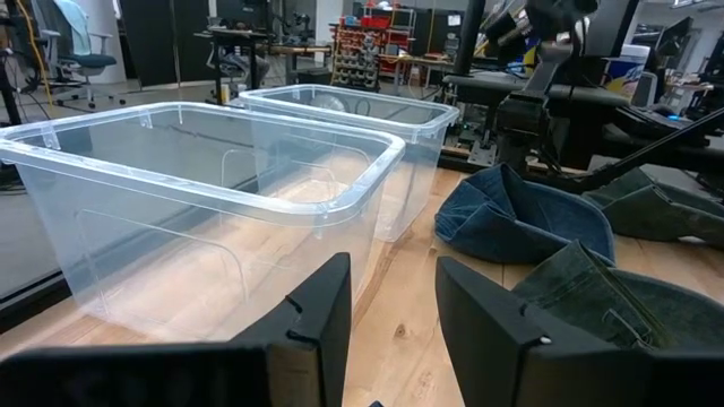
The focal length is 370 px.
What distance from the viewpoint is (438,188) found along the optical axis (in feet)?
1.874

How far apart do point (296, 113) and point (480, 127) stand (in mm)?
429

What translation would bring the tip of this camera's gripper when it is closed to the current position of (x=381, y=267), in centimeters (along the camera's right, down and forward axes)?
(0.7, 4.4, 27.0)

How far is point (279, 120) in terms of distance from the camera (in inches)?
16.39

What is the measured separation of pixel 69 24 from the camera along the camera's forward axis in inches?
131.88

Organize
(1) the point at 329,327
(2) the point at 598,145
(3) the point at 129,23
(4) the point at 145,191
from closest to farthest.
(1) the point at 329,327, (4) the point at 145,191, (2) the point at 598,145, (3) the point at 129,23

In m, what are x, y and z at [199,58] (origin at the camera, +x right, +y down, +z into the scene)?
(-1.711, -1.532, 3.757)

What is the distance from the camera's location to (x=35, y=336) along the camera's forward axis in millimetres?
273

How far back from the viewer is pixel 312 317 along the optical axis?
6.8cm

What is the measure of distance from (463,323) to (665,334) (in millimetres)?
311

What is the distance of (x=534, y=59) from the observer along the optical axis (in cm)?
53.2

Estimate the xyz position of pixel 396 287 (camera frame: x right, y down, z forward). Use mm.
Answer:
(30, 78, 353)

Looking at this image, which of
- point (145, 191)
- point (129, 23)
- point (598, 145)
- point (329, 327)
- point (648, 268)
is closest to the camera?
point (329, 327)

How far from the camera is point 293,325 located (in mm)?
65

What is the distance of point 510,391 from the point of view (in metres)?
0.064

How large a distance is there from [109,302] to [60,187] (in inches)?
3.89

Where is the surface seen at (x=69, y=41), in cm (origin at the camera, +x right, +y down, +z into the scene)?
(-275.5, -153.9, 337.5)

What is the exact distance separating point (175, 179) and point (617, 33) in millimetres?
992

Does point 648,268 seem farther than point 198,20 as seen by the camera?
No

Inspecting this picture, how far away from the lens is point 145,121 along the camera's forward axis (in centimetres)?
33.6

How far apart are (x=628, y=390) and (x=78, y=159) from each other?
286mm

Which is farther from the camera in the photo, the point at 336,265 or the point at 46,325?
the point at 46,325

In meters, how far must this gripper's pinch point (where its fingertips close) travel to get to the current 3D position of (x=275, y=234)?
0.127

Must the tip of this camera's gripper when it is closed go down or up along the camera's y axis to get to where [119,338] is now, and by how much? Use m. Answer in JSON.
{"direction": "down", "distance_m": 0.083}

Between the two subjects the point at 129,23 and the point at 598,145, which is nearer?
the point at 598,145

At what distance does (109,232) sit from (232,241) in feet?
0.324

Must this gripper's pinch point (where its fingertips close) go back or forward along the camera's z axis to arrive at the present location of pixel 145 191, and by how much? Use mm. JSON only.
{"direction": "forward", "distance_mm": 107}
